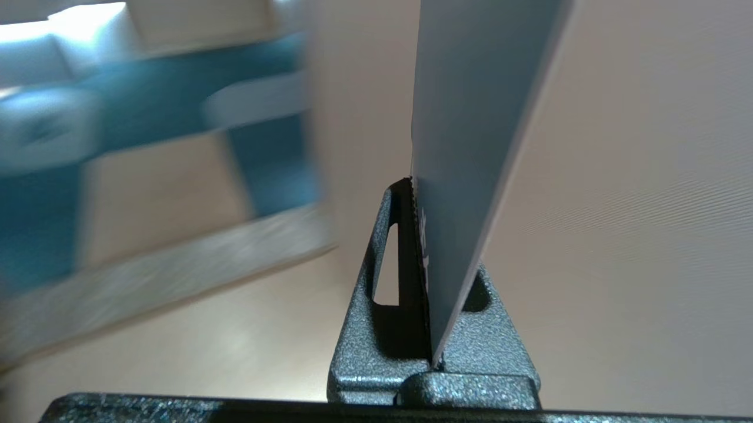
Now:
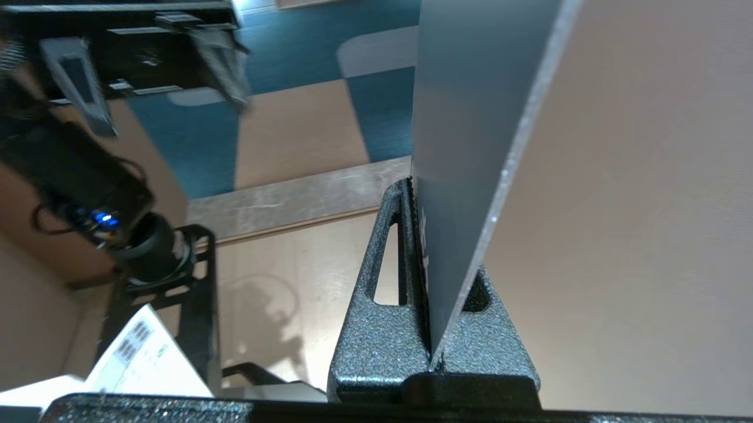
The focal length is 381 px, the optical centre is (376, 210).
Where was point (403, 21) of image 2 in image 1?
[279, 69]
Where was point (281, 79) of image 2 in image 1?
[142, 133]
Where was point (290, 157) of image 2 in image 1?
[155, 223]
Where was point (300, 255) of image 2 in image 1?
[172, 342]
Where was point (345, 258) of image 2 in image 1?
[228, 337]
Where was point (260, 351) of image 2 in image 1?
out of view
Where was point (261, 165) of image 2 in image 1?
[118, 236]
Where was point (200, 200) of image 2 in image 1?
[29, 290]
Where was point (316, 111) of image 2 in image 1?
[186, 167]
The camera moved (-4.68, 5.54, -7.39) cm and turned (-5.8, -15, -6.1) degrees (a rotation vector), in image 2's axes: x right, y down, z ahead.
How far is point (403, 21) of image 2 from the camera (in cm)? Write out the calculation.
Same point in image 1: (279, 69)
Lens distortion: small
With the camera's turn undone = (279, 69) rotated by (5.8, 15, 6.1) degrees = (396, 23)
Parallax in x = 396 - 403 = -7 px, too small to triangulate
Depth by eye: about 225.4 cm
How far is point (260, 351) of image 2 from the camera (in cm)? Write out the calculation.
Same point in image 1: out of view, so can't triangulate
Depth by eye: about 103.4 cm
